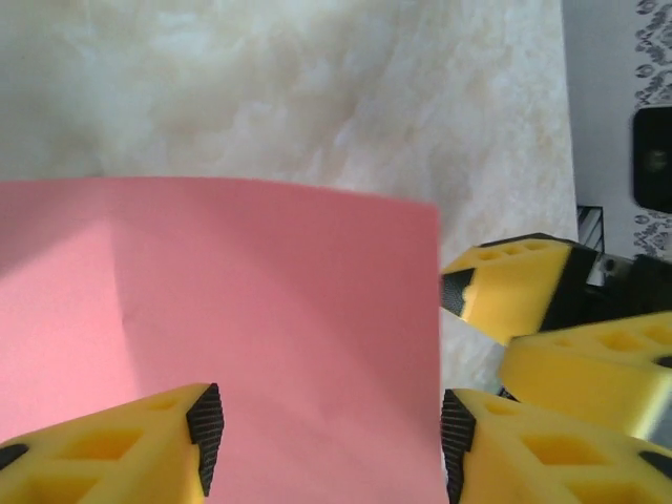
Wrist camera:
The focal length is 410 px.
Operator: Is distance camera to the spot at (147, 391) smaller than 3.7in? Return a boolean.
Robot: False
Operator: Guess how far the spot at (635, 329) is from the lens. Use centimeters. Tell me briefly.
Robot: In camera coordinates, the spot at (635, 329) has a depth of 11.9cm.
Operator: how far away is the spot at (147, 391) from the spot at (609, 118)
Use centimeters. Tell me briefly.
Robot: The real-world distance between the spot at (609, 118) and the spot at (147, 391) is approximately 51.7cm.
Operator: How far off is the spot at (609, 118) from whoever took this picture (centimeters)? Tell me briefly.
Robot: The spot at (609, 118) is at a depth of 44.6cm.
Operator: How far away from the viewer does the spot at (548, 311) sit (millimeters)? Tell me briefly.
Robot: The spot at (548, 311) appears at a camera distance of 187mm.
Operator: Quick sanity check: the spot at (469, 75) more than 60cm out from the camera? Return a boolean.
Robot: False
